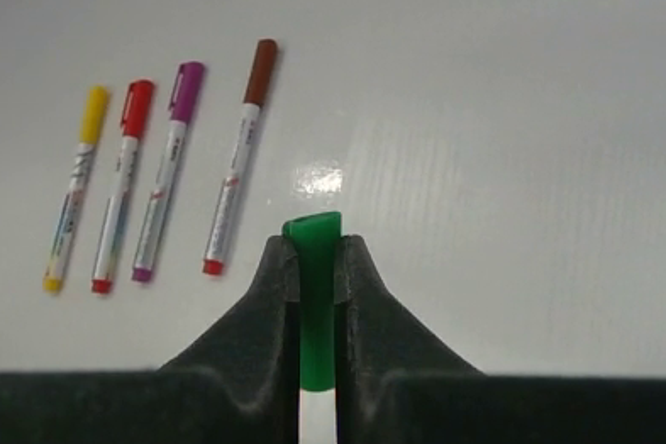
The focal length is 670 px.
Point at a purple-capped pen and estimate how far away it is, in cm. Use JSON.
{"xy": [190, 73], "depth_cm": 41.8}
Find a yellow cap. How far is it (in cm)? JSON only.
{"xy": [97, 99], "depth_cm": 45.7}
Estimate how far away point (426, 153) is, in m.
0.329
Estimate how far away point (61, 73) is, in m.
0.498
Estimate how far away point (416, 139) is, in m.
0.335
